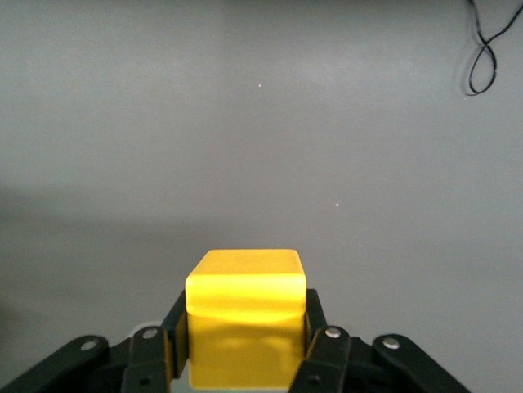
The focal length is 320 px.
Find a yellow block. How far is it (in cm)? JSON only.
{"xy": [243, 294], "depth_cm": 12.8}
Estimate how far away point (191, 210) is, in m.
0.550
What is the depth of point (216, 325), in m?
0.129
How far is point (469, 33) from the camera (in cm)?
47.9
